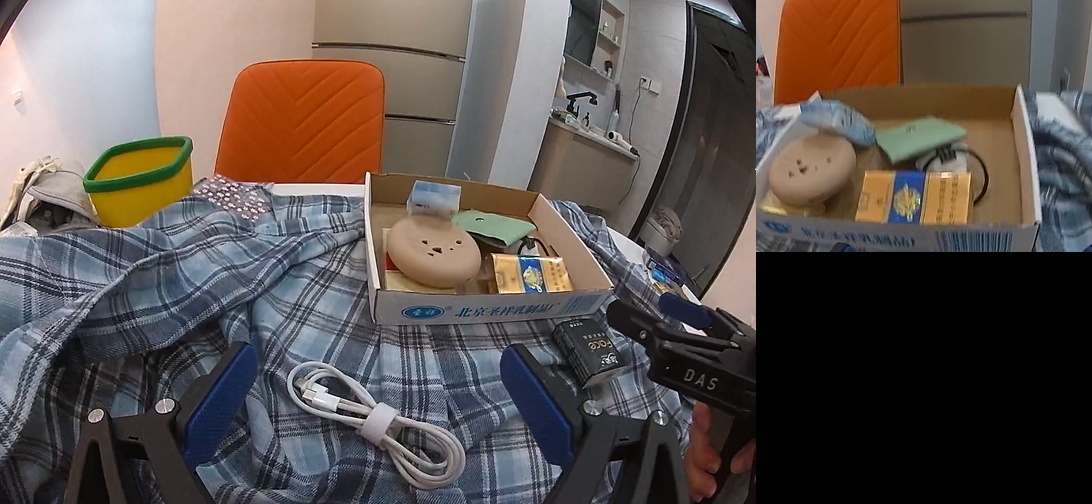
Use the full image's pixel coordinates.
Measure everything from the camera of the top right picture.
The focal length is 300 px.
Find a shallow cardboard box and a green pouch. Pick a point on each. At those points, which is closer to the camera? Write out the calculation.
Shallow cardboard box: pixel (970, 241), depth ≈ 18.9 cm
Green pouch: pixel (921, 138), depth ≈ 26.2 cm
Comparison: 18.9 < 26.2
Answer: shallow cardboard box
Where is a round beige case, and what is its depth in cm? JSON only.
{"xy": [812, 170], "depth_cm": 22.1}
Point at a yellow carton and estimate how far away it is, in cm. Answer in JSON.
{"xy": [914, 198], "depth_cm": 21.3}
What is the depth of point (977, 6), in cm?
87.6
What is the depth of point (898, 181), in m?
0.221
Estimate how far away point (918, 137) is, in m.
0.267
